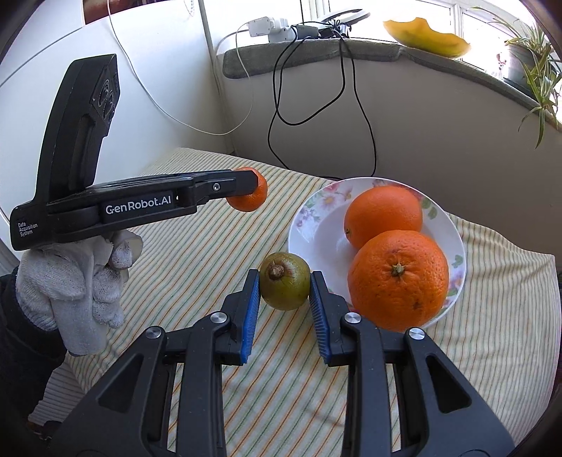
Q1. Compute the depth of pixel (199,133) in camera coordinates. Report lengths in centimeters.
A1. 52.0 cm

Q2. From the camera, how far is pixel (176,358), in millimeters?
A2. 60 mm

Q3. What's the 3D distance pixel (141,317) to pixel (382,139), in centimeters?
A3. 49.7 cm

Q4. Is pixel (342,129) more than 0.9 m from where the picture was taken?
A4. No

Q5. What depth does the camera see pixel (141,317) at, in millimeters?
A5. 183 mm

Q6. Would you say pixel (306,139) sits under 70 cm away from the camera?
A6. Yes

